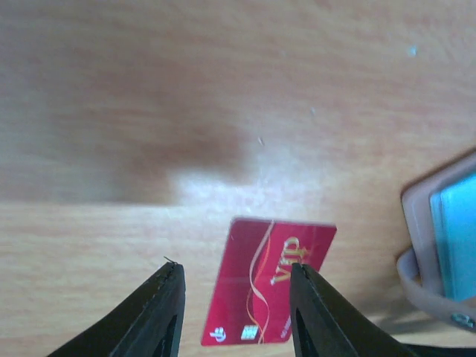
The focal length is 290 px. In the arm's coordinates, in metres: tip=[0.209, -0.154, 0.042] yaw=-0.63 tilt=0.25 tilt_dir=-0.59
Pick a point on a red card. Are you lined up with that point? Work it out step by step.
Red card: pixel (248, 312)
Where the gripper would land: (218, 220)
Gap right in the image ≈ 0.015 m
Gap up in the image ≈ -0.063 m
Image right, in the arm's axes = (cos(yaw), sin(yaw)) = (cos(-0.63), sin(-0.63)) = (0.808, -0.589)
Image up, in the arm's axes = (-sin(yaw), cos(yaw)) = (0.589, 0.808)
Move = gap right * image right + gap up * image up = 0.015 * (0.808, -0.589) + (-0.063) * (0.589, 0.808) = (-0.025, -0.060) m
New position = tip + move = (0.209, -0.154) + (-0.025, -0.060) = (0.184, -0.214) m
Length of the move = sqrt((-0.025)^2 + (-0.060)^2) = 0.065 m
Lined up (within 0.02 m)? 0.065 >= 0.02, so no
